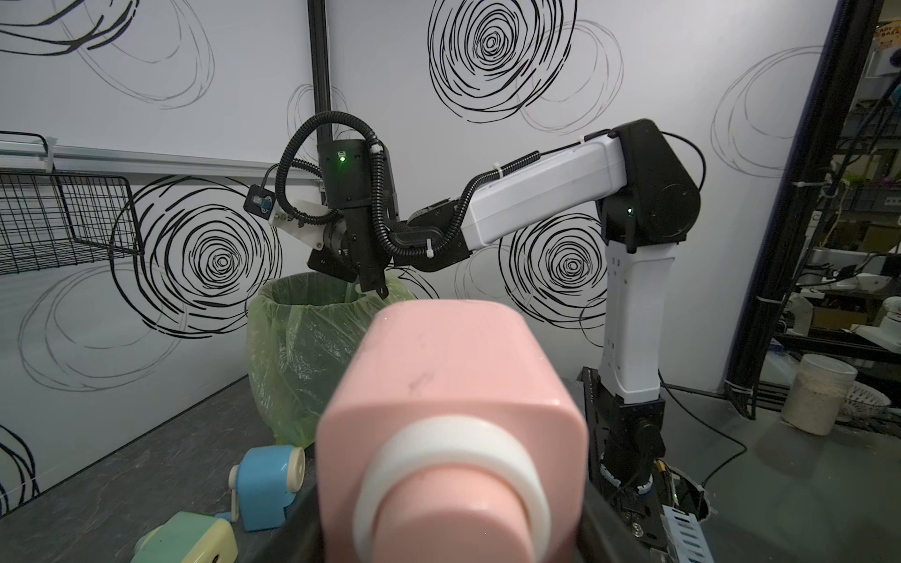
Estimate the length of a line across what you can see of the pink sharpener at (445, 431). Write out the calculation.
Real span ~ 5.5 cm
Edges: (316, 431), (587, 431)
Span in the image = 587 - 316 = 271 px
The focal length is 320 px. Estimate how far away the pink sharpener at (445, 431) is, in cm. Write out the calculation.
Depth = focal length * real span / span in the image = 320 * 5.5 / 271 = 6.5 cm
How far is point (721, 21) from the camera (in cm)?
54.8
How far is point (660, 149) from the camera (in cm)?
31.7
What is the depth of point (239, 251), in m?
0.696
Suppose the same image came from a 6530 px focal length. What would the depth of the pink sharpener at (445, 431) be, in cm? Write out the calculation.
Depth = focal length * real span / span in the image = 6530 * 5.5 / 271 = 132.5 cm
